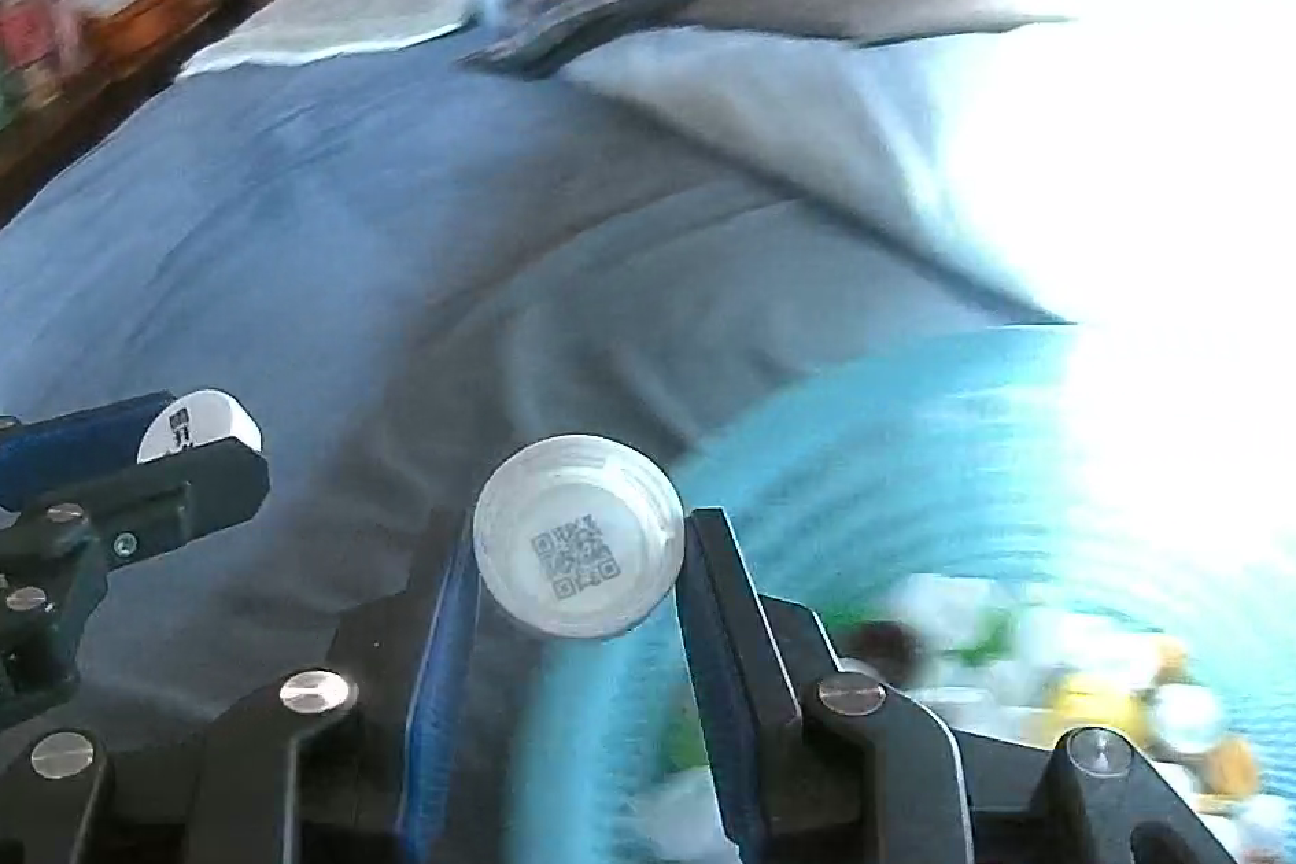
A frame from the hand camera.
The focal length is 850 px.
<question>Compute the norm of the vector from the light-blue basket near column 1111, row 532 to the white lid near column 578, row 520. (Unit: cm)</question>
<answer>It comes to 32.1 cm.</answer>
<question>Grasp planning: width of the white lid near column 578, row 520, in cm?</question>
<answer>2.8 cm</answer>
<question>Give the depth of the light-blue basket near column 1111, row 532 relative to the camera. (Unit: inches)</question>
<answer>Looks like 12.1 in.</answer>
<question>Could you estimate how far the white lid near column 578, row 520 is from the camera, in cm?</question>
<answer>Maybe 10.9 cm.</answer>
